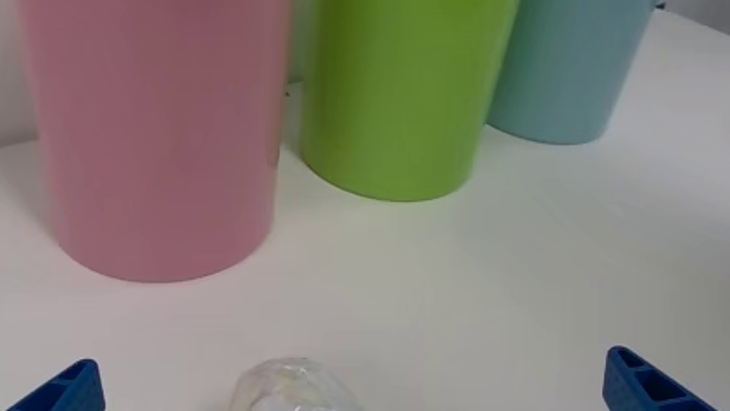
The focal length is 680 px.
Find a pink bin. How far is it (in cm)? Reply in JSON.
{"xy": [156, 30], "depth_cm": 33.0}
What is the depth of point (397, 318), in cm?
42.0
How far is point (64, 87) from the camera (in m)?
0.353
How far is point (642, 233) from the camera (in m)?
0.529
